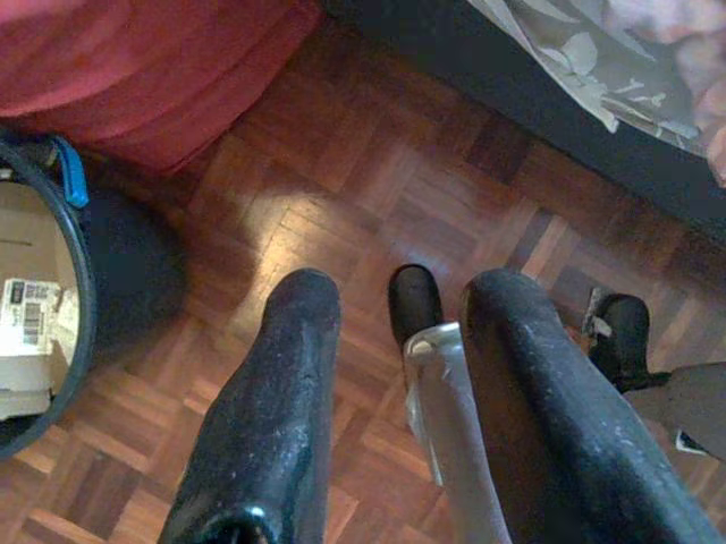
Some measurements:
<question>What's the distance from my viewpoint to the point at (622, 124)? [millimeters] Format: JSON</question>
<answer>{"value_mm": 422}</answer>
<question>Is the gap between the camera and the point at (281, 82) smaller than 1000 mm? Format: JSON</question>
<answer>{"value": true}</answer>
<question>I want to know how far the point at (224, 285) is from the point at (669, 278). [millimeters] Format: JSON</question>
<answer>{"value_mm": 622}</answer>
<question>Which object has the greater depth, the point at (555, 240) or the point at (576, 75)? Format: JSON</question>
<answer>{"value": "point at (555, 240)"}</answer>
<question>Am I right that the point at (669, 278) is closer to the camera than the point at (151, 33), or not? Format: JSON</question>
<answer>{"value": false}</answer>
<question>Please estimate how far the point at (281, 82) lies from the point at (576, 75). [millimeters] Format: JSON</question>
<answer>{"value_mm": 396}</answer>
<question>camera to the point at (224, 285) distance pls
[millimeters] Format: JSON</question>
<answer>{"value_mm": 646}</answer>
<question>Between the point at (622, 124) and the point at (555, 240), what's the distance? [millimeters] Format: JSON</question>
<answer>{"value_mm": 230}</answer>
